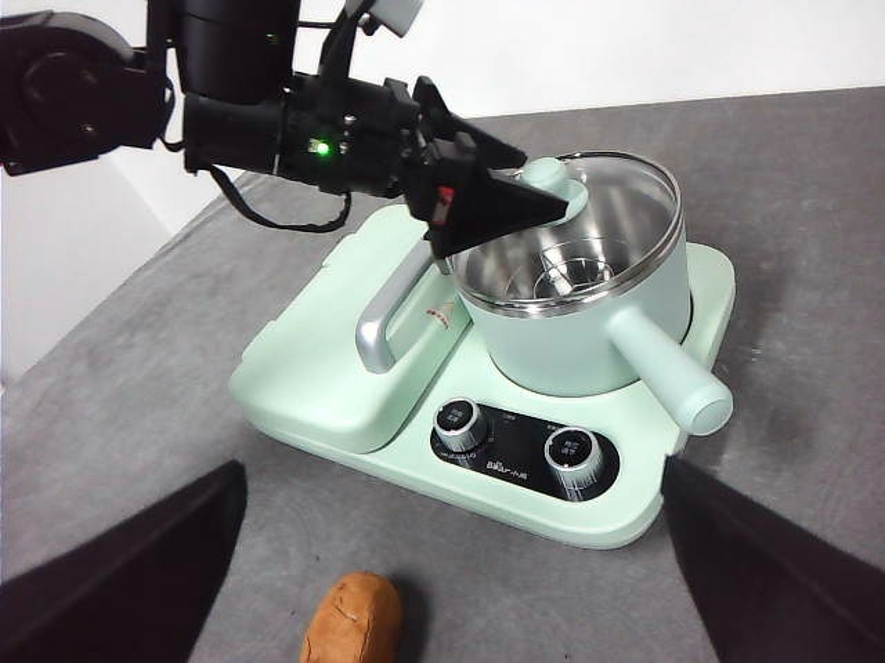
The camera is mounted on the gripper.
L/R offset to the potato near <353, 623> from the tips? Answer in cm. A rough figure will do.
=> left: 6 cm
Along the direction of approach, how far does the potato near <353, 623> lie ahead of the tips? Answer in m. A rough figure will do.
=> roughly 0.18 m
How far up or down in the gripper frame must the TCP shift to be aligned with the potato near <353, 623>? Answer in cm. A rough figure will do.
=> down: 23 cm
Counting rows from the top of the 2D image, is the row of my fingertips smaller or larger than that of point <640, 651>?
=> smaller
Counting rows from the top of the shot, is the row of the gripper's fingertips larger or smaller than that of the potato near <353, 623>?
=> smaller
